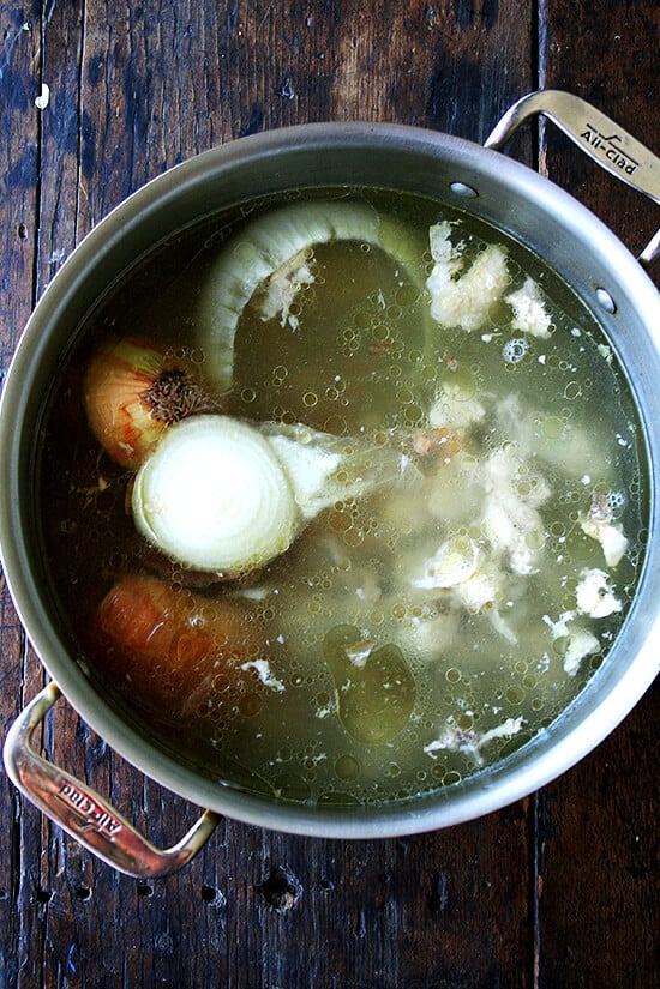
Estimate depth: the white onion layer at pixel (276, 253).
A. 273.0 cm
B. 61.9 cm
C. 129.9 cm
D. 29.4 cm
B
Could you estimate how far the surface at (255, 293) is from the camera?
A. 61.7 cm
B. 26.1 cm
C. 40.2 cm
A
What is the distance between the camera and the surface at (225, 2)?
A. 64.6 cm
B. 39.8 cm
A
Guess how far the surface at (37, 143) is from the lens.
A. 64.8 cm
B. 249.2 cm
C. 127.0 cm
A
how far away is the surface at (67, 561) from the camera in this shot
A. 60.2 cm
B. 32.3 cm
A
